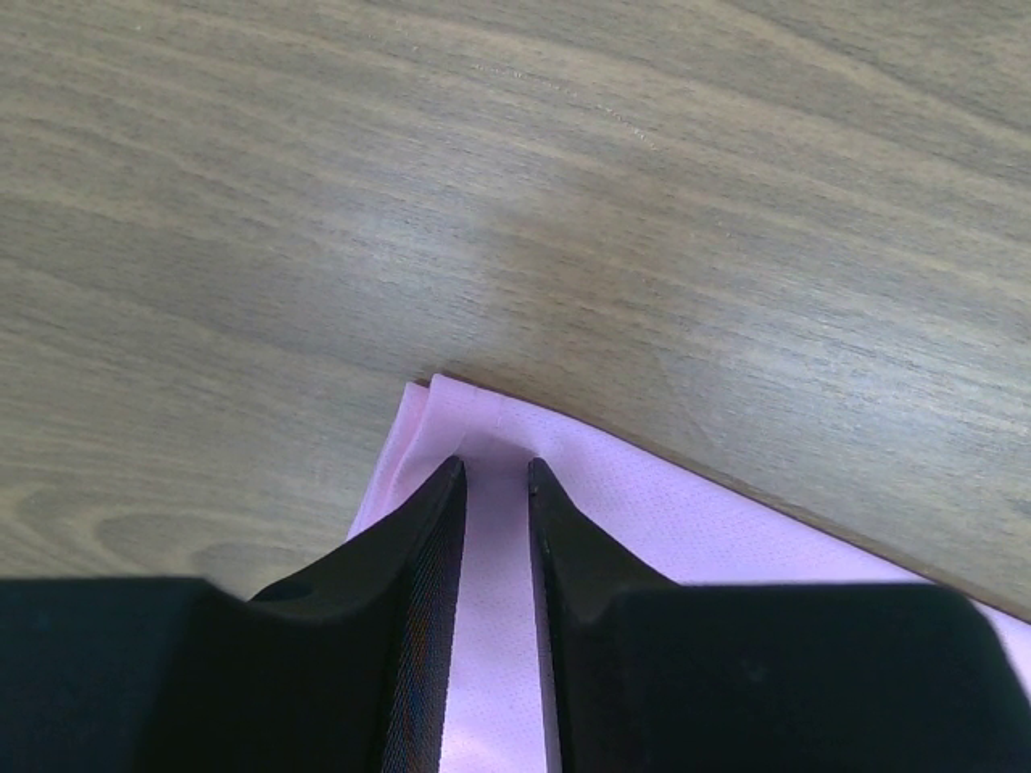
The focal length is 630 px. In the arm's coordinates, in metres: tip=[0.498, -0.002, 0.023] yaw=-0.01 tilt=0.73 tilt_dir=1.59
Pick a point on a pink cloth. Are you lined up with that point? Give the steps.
Pink cloth: pixel (699, 532)
Going straight down, the gripper lands at: (493, 471)
Offset right in the image ≈ 0.050 m
Offset up in the image ≈ -0.015 m
Image right, in the arm's axes = (cos(yaw), sin(yaw)) = (cos(-0.01), sin(-0.01)) = (1.000, -0.010)
Image up, in the arm's axes = (-sin(yaw), cos(yaw)) = (0.010, 1.000)
Move = offset right × image right + offset up × image up = 0.050 × (1.000, -0.010) + (-0.015) × (0.010, 1.000) = (0.050, -0.015) m
Goal = tip + move = (0.498, -0.002) + (0.050, -0.015) = (0.548, -0.017) m
Length of the move = √(0.050² + (-0.015)²) = 0.052 m
Lined up (within 0.02 m)? 0.052 ≥ 0.02, so no
